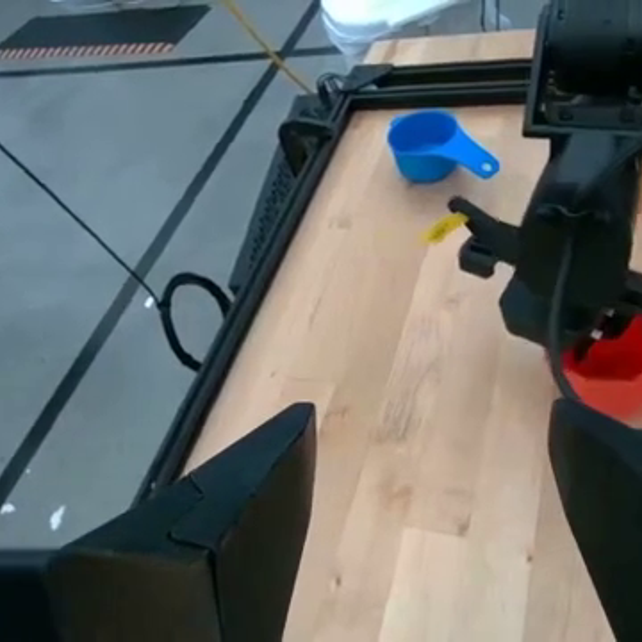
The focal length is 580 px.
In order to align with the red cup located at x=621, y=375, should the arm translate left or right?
right
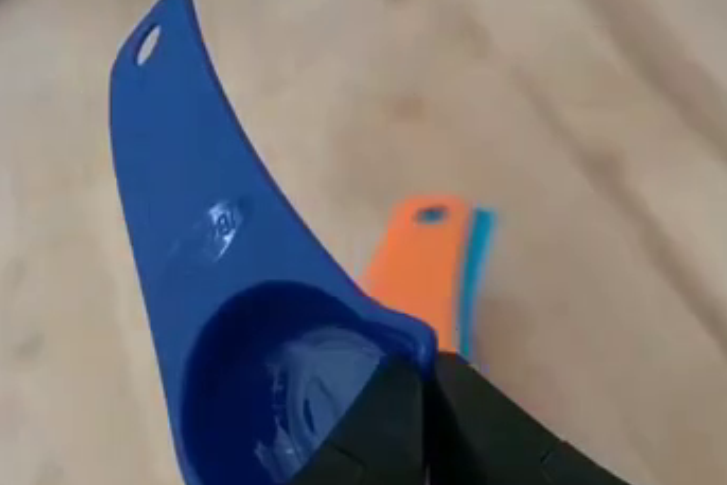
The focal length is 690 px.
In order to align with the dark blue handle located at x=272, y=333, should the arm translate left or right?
left
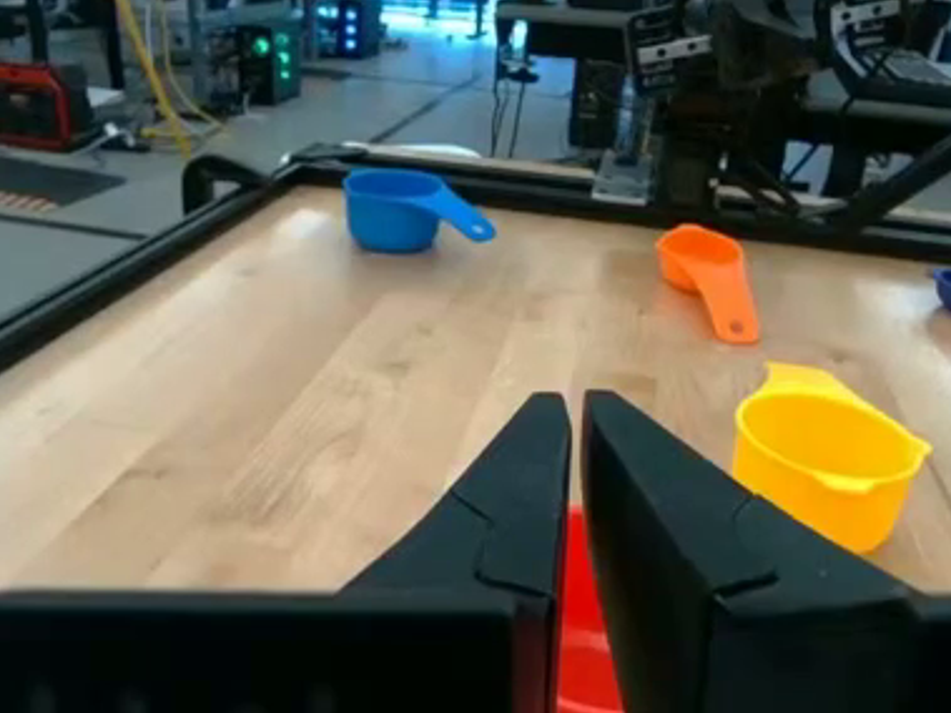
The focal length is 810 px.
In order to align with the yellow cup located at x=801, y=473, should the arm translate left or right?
right
